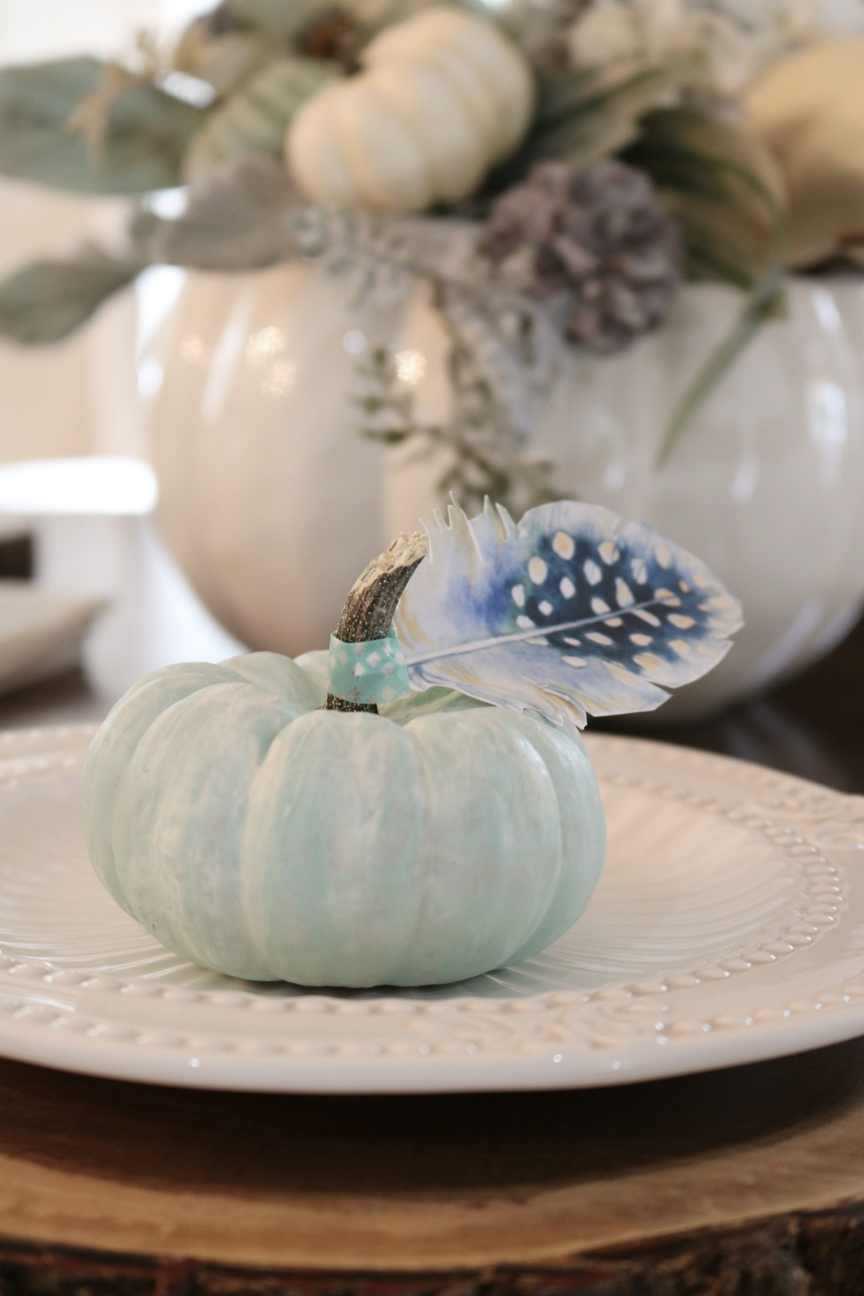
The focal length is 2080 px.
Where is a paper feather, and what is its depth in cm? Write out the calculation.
Position in the image: (560, 612)
Endpoints: (402, 601), (741, 622)
Apparent size = √((741 - 402)² + (622 - 601)²) = 340 px
Real size ≈ 6.6 cm
Distance from the camera = focal length · real size / apparent size = 2080 · 6.6 / 340 = 40.4 cm
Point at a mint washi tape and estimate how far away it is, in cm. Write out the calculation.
Position in the image: (368, 670)
Endpoints: (328, 669), (407, 673)
Apparent size = √((407 - 328)² + (673 - 669)²) = 79 px
Real size ≈ 1.5 cm
Distance from the camera = focal length · real size / apparent size = 2080 · 1.5 / 79 = 39.5 cm
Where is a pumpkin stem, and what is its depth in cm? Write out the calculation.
Position in the image: (377, 601)
Endpoints: (330, 710), (407, 533)
Apparent size = √((407 - 330)² + (710 - 533)²) = 193 px
Real size ≈ 3.7 cm
Distance from the camera = focal length · real size / apparent size = 2080 · 3.7 / 193 = 39.9 cm
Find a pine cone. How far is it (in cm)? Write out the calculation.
Position in the image: (591, 246)
Endpoints: (518, 184), (663, 314)
Apparent size = √((663 - 518)² + (314 - 184)²) = 195 px
Real size ≈ 6.2 cm
Distance from the camera = focal length · real size / apparent size = 2080 · 6.2 / 195 = 66.1 cm
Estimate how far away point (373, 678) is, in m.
0.403
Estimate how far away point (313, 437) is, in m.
0.713
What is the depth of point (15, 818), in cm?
49.3
